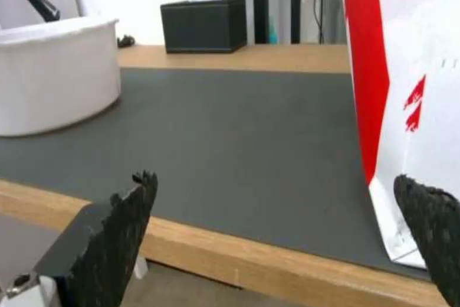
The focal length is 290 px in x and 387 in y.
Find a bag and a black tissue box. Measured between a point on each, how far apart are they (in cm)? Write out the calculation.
Bag: pixel (441, 40), depth ~ 15.6 cm
Black tissue box: pixel (209, 27), depth ~ 72.0 cm
Difference in the image plane ~ 31.6 cm
Depth difference = 72.0 - 15.6 = 56.4 cm
Distance = sqrt(difference in the image plane**2 + depth difference**2) = sqrt(31.6**2 + 56.4**2) = 64.6 cm
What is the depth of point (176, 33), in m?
0.757
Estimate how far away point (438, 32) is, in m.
0.155
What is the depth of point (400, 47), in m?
0.170
